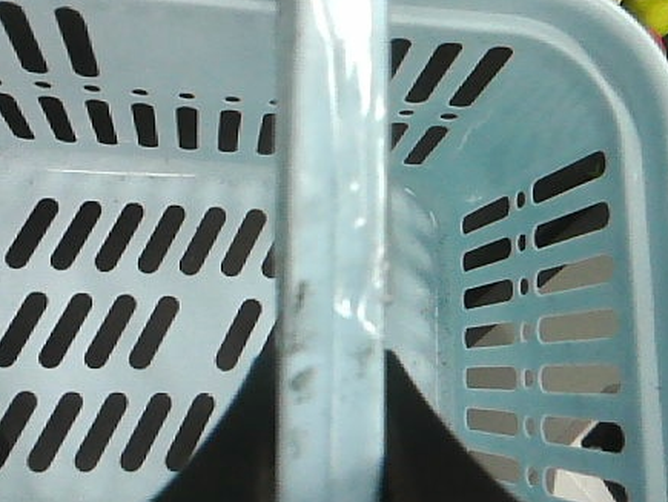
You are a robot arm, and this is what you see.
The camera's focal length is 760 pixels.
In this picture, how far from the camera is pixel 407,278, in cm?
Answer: 33.9 cm
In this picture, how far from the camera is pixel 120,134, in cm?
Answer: 30.2 cm
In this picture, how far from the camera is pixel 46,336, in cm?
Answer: 31.1 cm
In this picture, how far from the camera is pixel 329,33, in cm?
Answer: 9.8 cm
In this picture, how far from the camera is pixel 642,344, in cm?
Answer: 21.6 cm
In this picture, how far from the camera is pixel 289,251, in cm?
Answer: 9.4 cm
